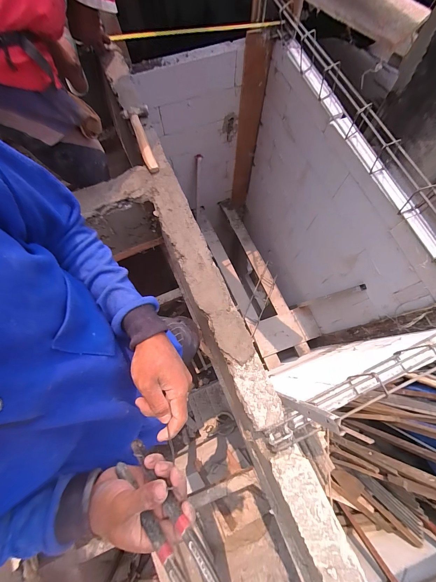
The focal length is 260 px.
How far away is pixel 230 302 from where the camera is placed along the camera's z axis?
82.6 centimetres

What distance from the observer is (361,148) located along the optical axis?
1.17 meters

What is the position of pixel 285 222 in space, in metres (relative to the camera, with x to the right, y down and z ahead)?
(0.535, -0.541, 2.083)

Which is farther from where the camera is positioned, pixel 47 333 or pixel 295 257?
pixel 295 257

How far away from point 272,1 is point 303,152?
0.66m

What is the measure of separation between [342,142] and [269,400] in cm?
116.9

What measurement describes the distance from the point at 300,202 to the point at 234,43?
0.92m

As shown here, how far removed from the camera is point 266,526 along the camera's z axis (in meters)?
2.19

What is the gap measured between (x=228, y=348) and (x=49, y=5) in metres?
0.94

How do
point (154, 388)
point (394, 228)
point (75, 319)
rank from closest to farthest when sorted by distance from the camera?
1. point (75, 319)
2. point (154, 388)
3. point (394, 228)

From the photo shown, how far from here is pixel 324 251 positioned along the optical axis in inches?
66.71

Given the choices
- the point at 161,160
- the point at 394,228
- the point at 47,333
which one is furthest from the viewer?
the point at 394,228

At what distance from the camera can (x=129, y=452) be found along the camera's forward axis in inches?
15.28

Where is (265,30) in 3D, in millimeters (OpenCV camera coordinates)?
(231, -1275, 1285)

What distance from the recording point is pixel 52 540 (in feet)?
0.95

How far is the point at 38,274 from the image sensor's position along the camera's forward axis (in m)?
0.24

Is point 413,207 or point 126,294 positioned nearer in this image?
point 126,294

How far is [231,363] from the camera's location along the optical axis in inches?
30.79

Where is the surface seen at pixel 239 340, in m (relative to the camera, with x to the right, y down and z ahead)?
(0.065, 0.149, 0.790)

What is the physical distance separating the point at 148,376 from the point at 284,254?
6.669 ft

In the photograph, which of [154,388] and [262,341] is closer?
[154,388]

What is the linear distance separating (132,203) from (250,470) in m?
1.23

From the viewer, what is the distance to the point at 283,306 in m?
2.26
